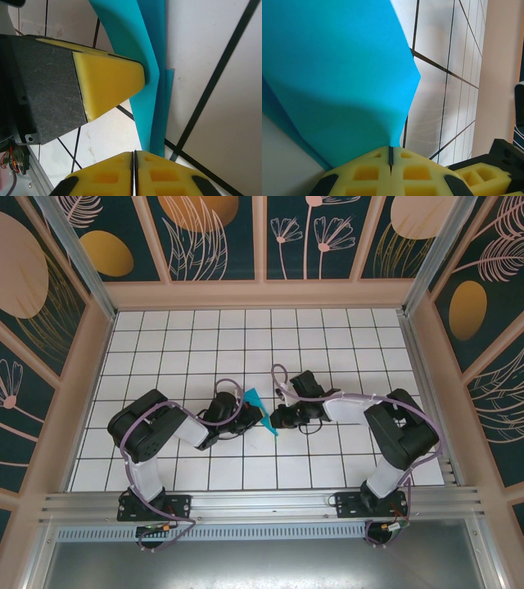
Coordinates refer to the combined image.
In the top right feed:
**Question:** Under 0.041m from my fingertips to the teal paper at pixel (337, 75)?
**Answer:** No

